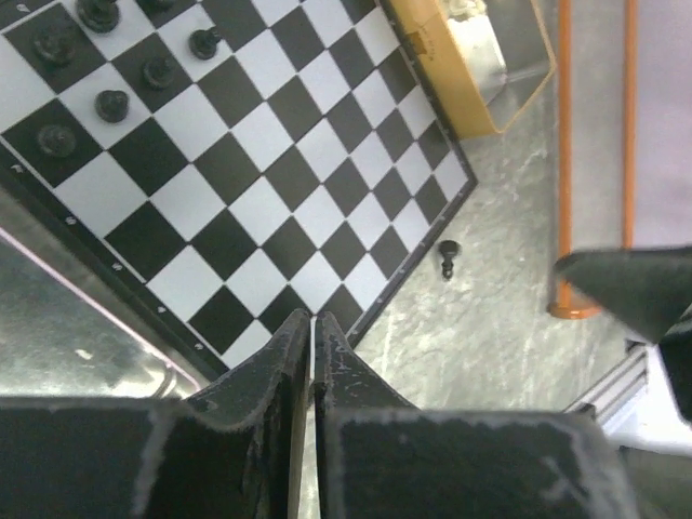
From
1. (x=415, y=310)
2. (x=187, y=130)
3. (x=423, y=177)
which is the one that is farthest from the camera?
(x=415, y=310)

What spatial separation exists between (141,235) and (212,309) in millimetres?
59

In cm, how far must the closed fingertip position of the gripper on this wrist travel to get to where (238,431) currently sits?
10.8

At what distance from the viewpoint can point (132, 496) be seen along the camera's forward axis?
0.097 feet

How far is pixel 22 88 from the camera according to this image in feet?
0.685

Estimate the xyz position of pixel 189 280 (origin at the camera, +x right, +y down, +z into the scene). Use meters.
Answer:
(-0.089, 0.012, 0.264)

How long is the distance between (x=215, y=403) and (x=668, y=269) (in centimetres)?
17.8

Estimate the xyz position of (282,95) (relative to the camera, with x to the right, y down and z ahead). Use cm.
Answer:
(-4.0, -10.4, 29.5)

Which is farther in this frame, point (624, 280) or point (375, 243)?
point (375, 243)

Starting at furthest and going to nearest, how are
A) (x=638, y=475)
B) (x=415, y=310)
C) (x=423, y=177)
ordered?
(x=415, y=310) > (x=423, y=177) > (x=638, y=475)

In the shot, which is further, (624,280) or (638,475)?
(624,280)

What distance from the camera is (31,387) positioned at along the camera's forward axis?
23.0 cm

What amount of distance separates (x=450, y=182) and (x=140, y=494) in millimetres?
395

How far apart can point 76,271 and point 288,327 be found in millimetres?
167

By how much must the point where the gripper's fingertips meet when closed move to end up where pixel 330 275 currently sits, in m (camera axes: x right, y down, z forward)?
(0.000, -0.007, 0.177)

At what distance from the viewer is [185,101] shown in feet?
0.841

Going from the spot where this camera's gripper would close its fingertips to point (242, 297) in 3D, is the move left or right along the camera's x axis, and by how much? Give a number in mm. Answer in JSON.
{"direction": "left", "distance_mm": 53}

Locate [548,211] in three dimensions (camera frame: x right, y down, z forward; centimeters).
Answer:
(23.1, -5.5, 53.8)

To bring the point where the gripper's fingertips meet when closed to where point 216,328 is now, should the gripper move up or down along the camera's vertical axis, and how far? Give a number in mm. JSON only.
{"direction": "down", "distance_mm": 22}

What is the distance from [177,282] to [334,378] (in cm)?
19.5

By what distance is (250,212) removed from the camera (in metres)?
0.285

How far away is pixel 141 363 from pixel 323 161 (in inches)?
6.74

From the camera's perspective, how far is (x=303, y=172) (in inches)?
12.09

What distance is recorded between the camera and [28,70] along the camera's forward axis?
21.0 centimetres

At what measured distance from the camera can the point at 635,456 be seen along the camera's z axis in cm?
13.0

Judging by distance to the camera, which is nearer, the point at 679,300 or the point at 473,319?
the point at 679,300

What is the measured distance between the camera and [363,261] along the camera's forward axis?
0.345m
